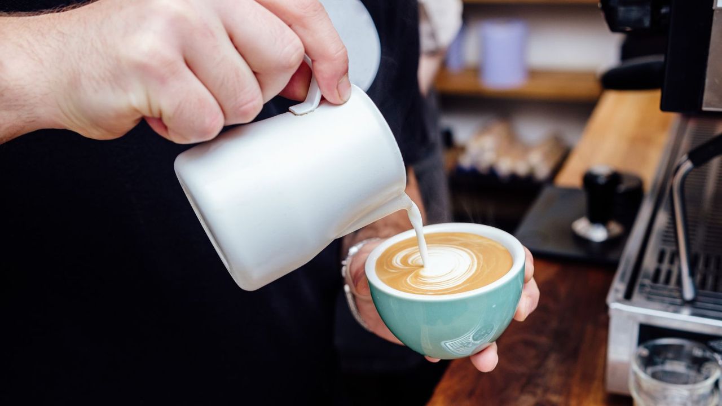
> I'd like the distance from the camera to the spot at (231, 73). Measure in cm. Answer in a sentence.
The estimated depth of the spot at (231, 73) from the camera is 45.9 cm.
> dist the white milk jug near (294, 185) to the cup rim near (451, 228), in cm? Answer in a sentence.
From the white milk jug near (294, 185) to the cup rim near (451, 228) it is 16.6 cm.
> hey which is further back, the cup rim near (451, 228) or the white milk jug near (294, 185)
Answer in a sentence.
When the cup rim near (451, 228) and the white milk jug near (294, 185) are compared by camera distance, the farther is the cup rim.
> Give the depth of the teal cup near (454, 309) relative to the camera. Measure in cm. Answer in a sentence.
The distance from the camera to the teal cup near (454, 309) is 52.8 cm.
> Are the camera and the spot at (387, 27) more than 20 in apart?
Yes.
